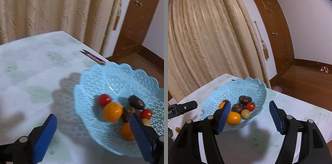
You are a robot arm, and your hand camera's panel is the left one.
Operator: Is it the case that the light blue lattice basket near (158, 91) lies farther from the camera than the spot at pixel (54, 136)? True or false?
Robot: true
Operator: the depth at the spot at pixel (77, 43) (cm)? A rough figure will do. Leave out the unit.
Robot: 44
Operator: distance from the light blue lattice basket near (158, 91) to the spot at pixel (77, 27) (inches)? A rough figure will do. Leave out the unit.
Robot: 28
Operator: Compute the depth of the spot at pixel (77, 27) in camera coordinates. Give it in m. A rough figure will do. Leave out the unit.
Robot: 0.79
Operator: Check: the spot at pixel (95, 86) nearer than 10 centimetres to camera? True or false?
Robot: false
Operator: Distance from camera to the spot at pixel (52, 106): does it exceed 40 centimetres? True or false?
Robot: false
